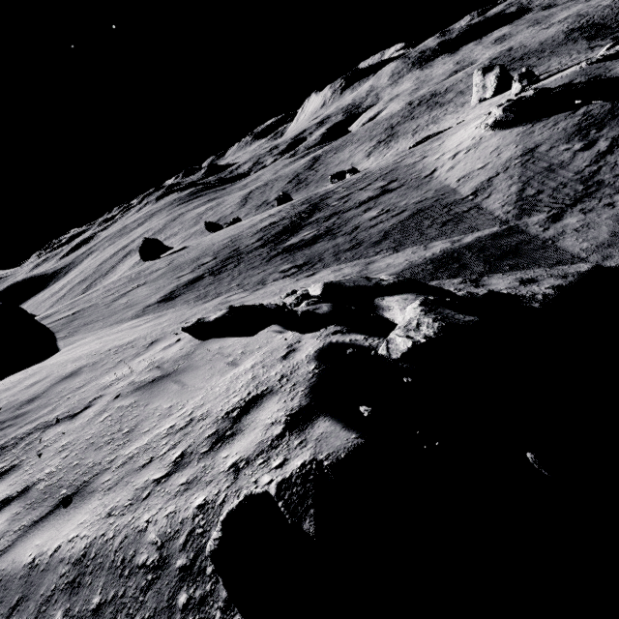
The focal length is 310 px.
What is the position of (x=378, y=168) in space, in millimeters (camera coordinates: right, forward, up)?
(5544, 24812, 11282)

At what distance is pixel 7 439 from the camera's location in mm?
5809

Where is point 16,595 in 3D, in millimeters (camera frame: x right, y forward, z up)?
(-2373, 2510, -2318)

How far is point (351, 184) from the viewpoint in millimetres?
23453

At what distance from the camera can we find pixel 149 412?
4.90 m

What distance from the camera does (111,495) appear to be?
3.08 meters

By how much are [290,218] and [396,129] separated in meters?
58.7

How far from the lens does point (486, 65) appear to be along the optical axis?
3009 inches

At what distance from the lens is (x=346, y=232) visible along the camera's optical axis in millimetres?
14953

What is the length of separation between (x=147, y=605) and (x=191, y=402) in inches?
115

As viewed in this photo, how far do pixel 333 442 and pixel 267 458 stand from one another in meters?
0.56

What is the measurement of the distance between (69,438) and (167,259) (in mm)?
21599

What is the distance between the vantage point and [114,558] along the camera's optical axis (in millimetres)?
2338

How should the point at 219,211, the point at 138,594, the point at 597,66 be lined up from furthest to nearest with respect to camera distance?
1. the point at 219,211
2. the point at 597,66
3. the point at 138,594

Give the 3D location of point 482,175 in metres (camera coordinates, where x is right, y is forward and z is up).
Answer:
(8.33, 14.94, 6.47)

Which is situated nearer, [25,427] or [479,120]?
[25,427]

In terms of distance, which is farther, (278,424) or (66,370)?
(66,370)

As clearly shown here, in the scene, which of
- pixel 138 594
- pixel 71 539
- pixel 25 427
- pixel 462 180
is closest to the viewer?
pixel 138 594

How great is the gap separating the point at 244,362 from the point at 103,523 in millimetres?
3254

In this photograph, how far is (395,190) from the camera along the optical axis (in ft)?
59.3

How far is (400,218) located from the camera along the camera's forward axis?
14.1m

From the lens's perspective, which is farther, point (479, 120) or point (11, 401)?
point (479, 120)

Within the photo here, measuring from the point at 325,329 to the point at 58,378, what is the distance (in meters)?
7.52
